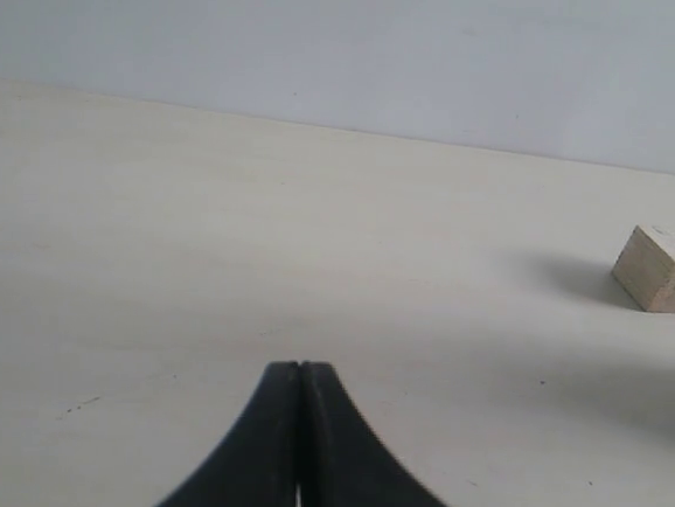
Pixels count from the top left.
> Still short of the small pale wood cube at pixel (645, 266) after the jaws advance 80 cm straight ahead?
No
> Compared with the jaws, is the small pale wood cube at pixel (645, 266) on the left or the right?
Right
